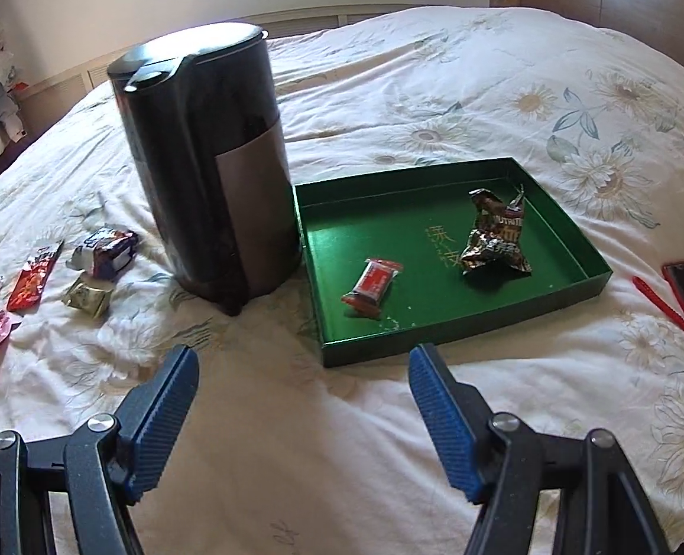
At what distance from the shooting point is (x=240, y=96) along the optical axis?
0.228 meters

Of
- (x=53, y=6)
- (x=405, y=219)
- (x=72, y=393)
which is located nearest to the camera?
(x=72, y=393)

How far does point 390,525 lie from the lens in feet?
0.590

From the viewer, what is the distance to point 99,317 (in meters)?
0.306

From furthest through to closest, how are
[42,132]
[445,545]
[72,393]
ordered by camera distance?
[42,132] > [72,393] > [445,545]

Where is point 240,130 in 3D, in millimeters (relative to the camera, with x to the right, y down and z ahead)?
(-73, -107, 244)

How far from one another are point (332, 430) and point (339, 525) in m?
0.066

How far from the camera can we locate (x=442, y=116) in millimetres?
584

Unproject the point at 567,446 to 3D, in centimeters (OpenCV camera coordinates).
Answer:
(5.7, 4.2, 7.1)

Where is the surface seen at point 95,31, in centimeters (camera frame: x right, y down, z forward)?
(-138.7, -141.1, 136.8)

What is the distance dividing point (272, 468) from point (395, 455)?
3.09 inches

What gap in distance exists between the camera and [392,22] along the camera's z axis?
102.8 cm

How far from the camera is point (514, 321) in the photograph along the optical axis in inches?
11.84

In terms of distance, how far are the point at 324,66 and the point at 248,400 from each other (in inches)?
34.67

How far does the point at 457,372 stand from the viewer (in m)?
0.261

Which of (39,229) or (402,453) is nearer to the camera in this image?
(402,453)

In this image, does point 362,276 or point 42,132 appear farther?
point 42,132

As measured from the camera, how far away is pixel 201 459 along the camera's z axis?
21.1cm

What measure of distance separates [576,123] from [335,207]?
0.401 meters

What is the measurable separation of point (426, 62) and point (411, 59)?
0.050m

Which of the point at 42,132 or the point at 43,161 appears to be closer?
the point at 43,161

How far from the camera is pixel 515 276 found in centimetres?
34.6

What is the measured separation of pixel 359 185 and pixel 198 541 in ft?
1.302
